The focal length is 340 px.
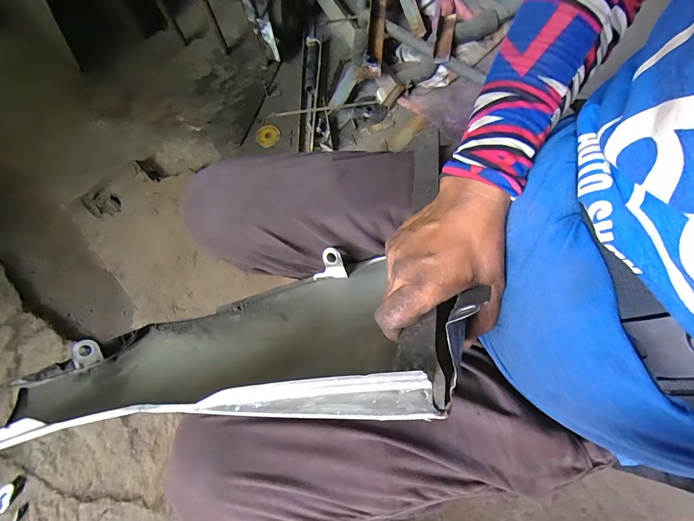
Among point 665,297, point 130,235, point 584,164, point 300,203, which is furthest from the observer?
point 130,235

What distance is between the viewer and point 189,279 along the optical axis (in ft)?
2.420

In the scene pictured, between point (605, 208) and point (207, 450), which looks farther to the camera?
point (207, 450)

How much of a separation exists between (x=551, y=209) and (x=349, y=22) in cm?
88.9

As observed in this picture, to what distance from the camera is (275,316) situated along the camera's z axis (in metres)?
0.395

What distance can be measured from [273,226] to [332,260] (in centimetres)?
6.9

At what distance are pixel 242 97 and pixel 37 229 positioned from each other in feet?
2.069

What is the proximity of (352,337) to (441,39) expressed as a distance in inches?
31.04

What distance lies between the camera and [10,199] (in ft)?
2.949

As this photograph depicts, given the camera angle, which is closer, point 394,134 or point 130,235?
point 130,235

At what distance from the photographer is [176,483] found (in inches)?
10.47

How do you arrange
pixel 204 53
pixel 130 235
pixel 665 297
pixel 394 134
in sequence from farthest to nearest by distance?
pixel 204 53, pixel 394 134, pixel 130 235, pixel 665 297

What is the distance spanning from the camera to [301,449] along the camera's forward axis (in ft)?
0.868

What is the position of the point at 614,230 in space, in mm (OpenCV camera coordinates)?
(153, -17, 197)

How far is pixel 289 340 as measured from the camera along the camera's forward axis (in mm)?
365

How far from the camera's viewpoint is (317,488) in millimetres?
261

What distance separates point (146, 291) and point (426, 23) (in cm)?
93.4

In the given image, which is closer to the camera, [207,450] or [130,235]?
[207,450]

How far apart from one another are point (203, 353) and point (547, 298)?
0.323 metres

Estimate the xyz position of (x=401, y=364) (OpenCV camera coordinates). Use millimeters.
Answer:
(39, 74, 246)

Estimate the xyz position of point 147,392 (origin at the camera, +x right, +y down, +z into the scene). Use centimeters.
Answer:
(-18.7, 12.3, 32.2)

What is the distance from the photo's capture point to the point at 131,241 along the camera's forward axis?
31.15 inches

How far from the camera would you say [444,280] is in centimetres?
24.6
